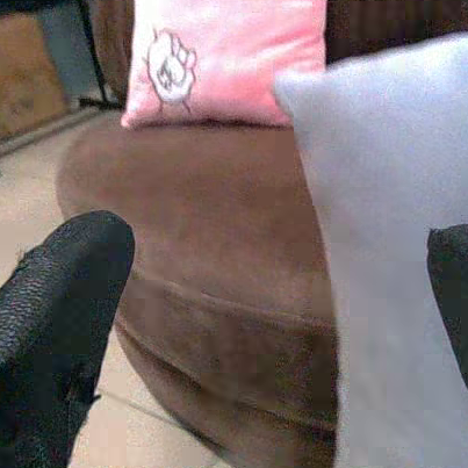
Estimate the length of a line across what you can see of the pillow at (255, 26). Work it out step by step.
Actual span: about 23.9 cm
Opposite edges: (135, 26), (324, 26)
Apparent span = 324 - 135 = 189 px
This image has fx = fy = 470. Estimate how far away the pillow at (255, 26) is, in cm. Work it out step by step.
Depth = focal length * actual span / apparent span = 470 * 23.9 / 189 = 59.4 cm
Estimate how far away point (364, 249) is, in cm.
26.5
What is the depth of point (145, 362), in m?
0.632
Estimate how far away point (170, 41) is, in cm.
57.7
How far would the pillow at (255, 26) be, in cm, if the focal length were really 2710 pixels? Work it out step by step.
Depth = focal length * actual span / apparent span = 2710 * 23.9 / 189 = 342.7 cm
